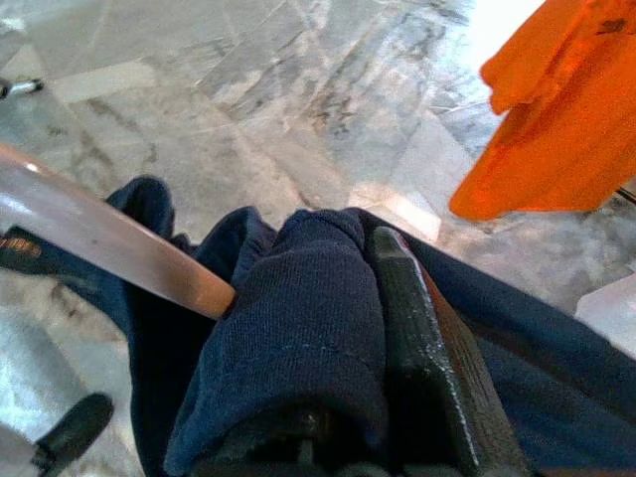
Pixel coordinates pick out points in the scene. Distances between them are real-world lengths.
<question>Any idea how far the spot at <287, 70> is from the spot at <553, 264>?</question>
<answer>90.5cm</answer>
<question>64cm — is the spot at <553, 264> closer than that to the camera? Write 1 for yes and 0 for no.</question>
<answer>0</answer>
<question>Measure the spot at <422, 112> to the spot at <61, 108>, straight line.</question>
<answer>98.5cm</answer>
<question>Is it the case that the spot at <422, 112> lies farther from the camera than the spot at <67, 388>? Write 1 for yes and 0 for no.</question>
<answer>1</answer>
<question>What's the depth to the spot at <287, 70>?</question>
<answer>120.5cm</answer>
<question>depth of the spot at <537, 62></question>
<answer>55.2cm</answer>
